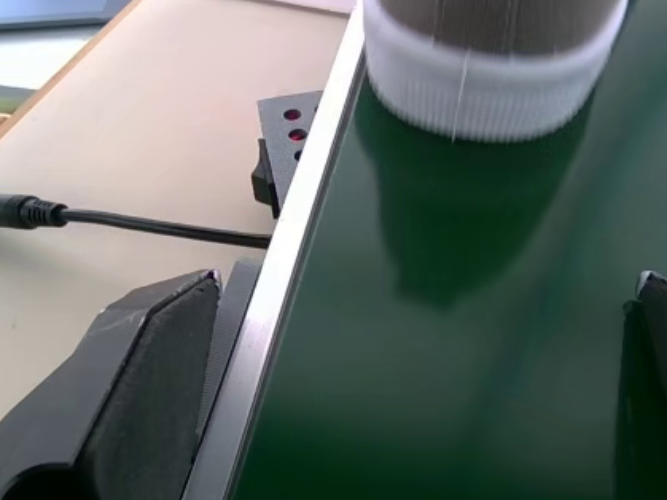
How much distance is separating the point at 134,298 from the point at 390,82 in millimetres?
69

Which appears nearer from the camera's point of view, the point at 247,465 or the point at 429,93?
the point at 247,465

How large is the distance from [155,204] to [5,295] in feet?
0.183

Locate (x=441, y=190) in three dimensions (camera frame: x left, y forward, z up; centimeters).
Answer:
(-2.0, 11.8, 1.1)

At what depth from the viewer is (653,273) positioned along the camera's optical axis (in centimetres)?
9.4

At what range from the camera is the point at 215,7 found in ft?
1.031

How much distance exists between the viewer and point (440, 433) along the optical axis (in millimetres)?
89

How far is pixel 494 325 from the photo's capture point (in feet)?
0.326

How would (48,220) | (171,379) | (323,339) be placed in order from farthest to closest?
(48,220) > (323,339) > (171,379)

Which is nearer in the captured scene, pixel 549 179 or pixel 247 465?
pixel 247 465

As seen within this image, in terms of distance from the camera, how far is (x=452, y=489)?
0.084 m

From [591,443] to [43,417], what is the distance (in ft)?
0.233

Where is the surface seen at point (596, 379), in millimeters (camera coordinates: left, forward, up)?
(-40, 93, -20)

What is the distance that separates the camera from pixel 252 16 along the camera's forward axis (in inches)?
12.03

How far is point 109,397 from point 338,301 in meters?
0.047

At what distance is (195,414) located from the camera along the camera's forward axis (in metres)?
0.088

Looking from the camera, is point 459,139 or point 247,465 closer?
point 247,465

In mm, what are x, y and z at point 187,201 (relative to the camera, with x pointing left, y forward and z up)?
(50, 223, 17)

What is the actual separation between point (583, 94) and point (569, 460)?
7.4cm

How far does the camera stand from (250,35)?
295 millimetres

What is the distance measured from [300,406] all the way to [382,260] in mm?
30

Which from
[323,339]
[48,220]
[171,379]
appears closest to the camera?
[171,379]

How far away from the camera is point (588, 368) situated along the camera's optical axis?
0.094m
